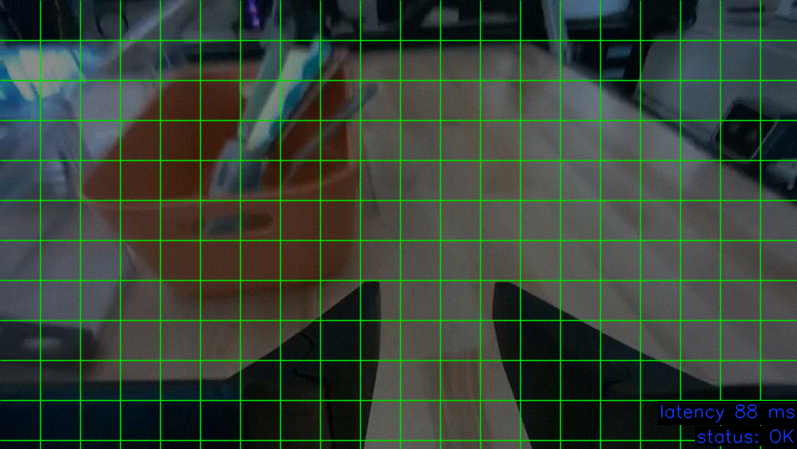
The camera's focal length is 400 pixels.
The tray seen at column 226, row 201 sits 5.1 inches from the gripper's fingertips.
